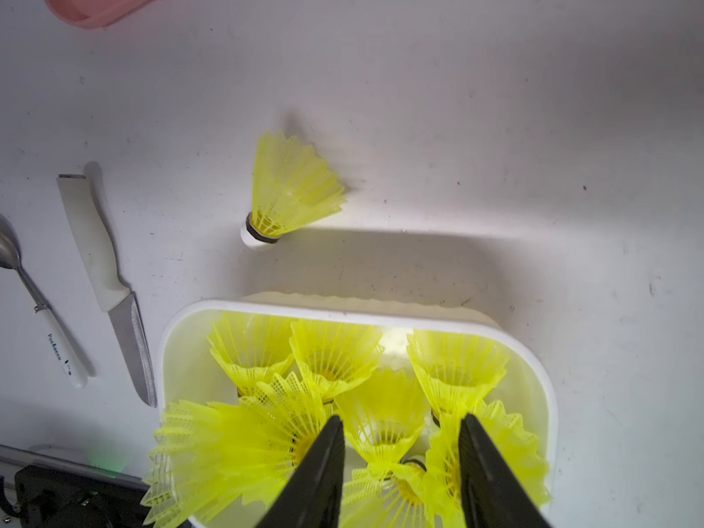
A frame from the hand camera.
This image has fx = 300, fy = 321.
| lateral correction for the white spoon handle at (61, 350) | Left. |
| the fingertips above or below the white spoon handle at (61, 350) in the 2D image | Below. |
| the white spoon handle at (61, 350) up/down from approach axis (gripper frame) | 10 cm down. |
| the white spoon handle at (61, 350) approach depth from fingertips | 14 cm. |
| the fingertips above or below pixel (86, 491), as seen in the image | Above. |
